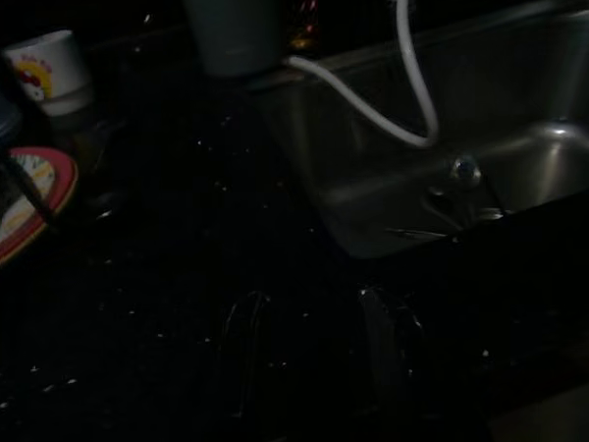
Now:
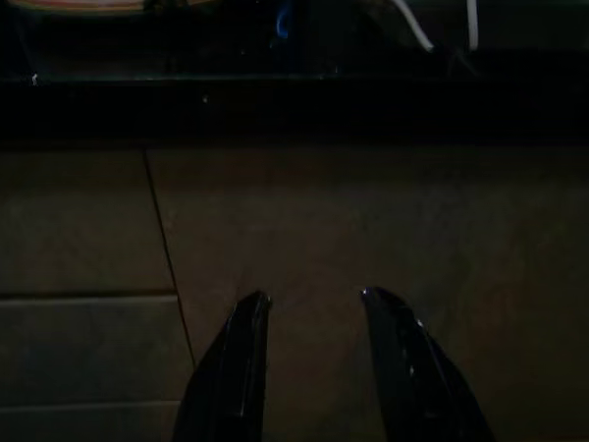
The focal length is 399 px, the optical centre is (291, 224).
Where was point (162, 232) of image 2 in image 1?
out of view
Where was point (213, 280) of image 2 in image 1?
out of view
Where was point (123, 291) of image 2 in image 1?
out of view
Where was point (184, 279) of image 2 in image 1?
out of view
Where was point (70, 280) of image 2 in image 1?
out of view
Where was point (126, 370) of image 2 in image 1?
out of view
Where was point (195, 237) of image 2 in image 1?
out of view
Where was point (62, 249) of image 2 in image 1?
out of view
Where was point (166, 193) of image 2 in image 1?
out of view
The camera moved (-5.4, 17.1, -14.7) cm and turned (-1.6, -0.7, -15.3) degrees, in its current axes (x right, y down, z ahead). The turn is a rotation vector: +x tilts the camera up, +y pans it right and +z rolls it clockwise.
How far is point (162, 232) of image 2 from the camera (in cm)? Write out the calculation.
In image 1: out of view, so can't triangulate
Depth by eye ≈ 38.0 cm
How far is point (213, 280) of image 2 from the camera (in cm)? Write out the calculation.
In image 1: out of view, so can't triangulate
Depth by eye ≈ 42.6 cm
